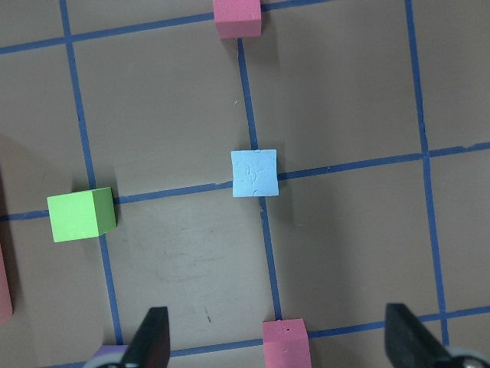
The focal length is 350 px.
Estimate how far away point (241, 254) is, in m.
0.51
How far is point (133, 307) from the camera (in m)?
0.52
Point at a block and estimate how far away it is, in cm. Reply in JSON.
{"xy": [80, 215], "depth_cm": 45.8}
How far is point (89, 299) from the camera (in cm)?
51.8
